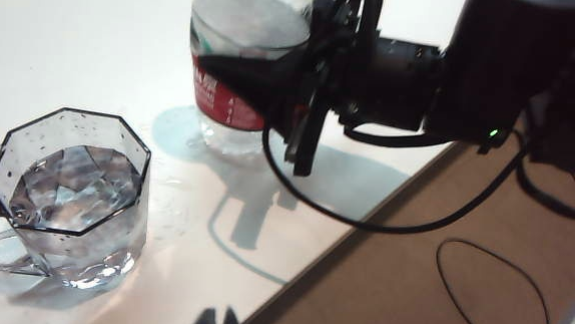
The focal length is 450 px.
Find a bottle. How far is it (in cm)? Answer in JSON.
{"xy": [250, 5], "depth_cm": 26.9}
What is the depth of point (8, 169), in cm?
24.5
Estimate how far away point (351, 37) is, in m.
0.272
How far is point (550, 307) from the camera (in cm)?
114.2
